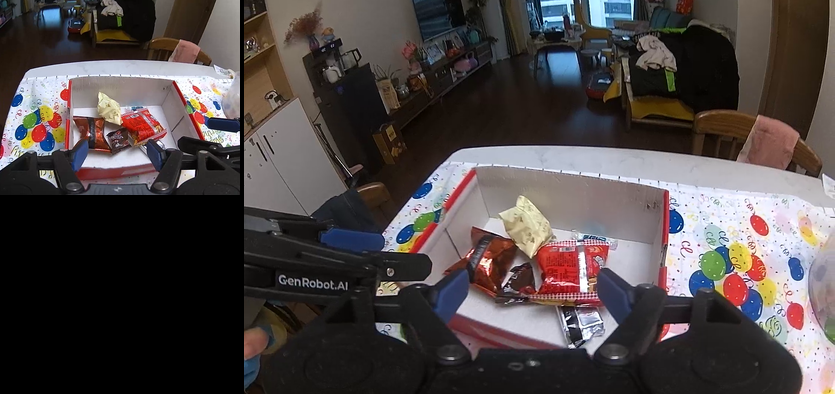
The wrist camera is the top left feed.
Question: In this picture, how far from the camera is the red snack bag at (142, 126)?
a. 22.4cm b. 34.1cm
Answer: b

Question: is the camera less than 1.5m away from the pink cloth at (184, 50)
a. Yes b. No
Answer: a

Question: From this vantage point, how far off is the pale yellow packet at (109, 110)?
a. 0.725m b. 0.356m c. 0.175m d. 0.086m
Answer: b

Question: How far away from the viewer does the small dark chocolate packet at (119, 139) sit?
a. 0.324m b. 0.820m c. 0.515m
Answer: a

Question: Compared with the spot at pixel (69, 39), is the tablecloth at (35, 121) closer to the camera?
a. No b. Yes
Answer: b

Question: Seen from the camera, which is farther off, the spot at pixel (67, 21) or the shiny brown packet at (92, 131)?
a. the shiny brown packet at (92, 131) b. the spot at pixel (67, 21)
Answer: b

